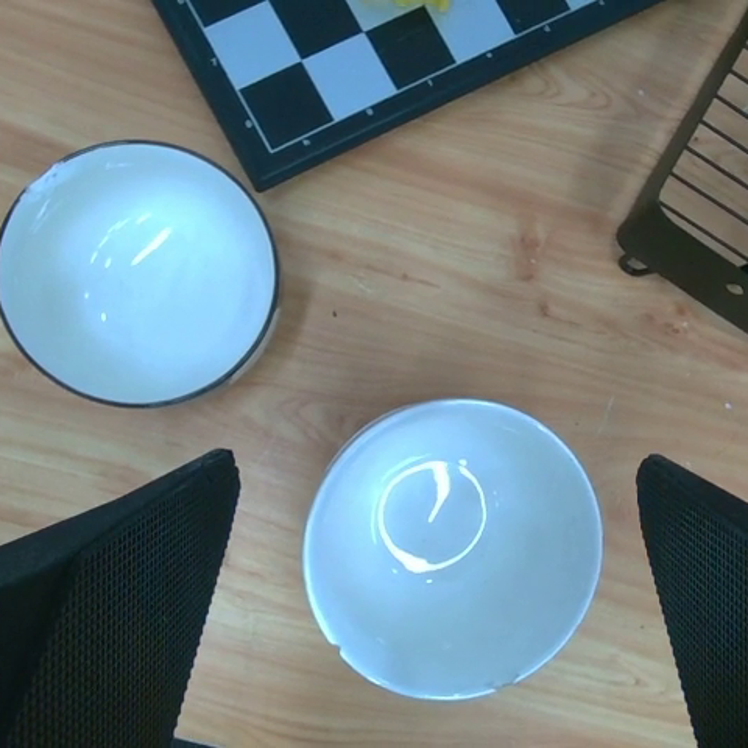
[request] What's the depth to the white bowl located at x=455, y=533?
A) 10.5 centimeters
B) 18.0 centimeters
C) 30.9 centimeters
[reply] C)
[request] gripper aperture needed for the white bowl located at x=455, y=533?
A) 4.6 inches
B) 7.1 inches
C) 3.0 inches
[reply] A)
